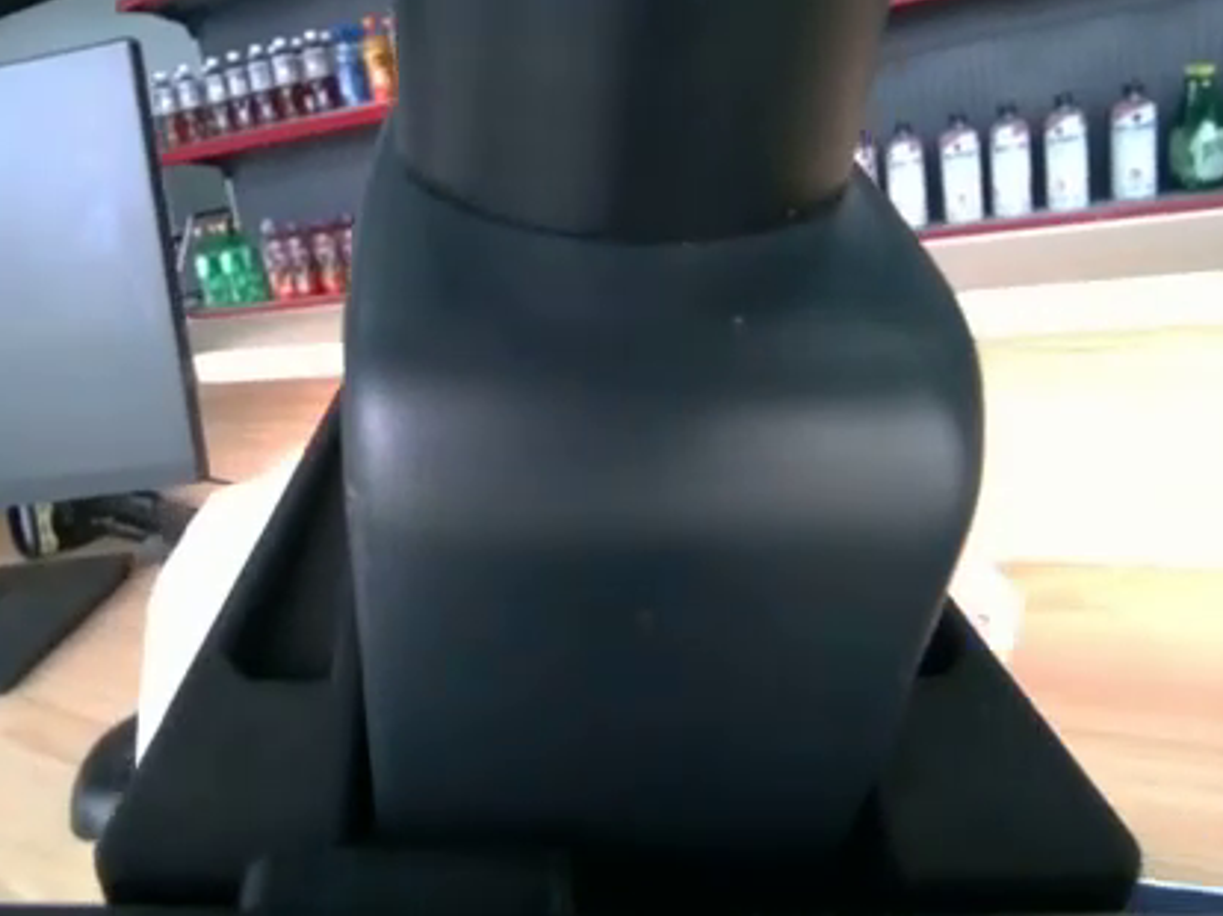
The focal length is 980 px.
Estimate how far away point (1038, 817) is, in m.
0.07
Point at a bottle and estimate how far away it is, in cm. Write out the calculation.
Location: (1132, 113)
Edge pixels: (1135, 84), (1135, 199)
Size in the image = 199 - 84 = 115 px
True size ~ 17.8 cm
Depth = focal length * true size / size in the image = 980 * 17.8 / 115 = 151.7 cm
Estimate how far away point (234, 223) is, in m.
2.19
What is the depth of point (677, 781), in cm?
6.9
